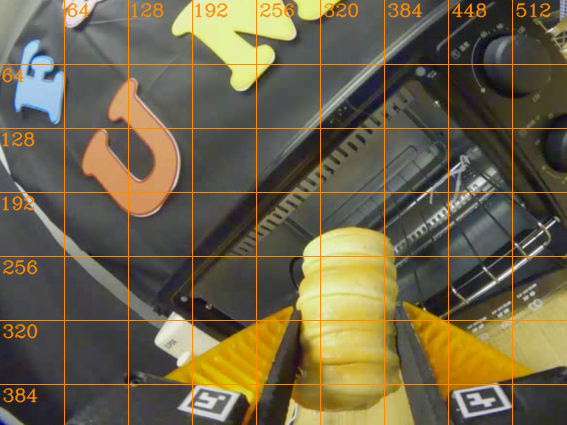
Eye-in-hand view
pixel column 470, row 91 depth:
5.0 in
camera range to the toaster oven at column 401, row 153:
13.9 in
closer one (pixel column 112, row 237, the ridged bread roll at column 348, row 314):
the ridged bread roll at column 348, row 314
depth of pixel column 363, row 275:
5.5 in
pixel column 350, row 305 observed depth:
5.1 in
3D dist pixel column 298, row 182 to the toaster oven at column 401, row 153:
9.0 in
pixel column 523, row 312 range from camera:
6.3 in
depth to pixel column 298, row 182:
7.0 in
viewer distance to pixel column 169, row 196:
28.2 in
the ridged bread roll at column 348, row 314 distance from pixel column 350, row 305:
0.2 in
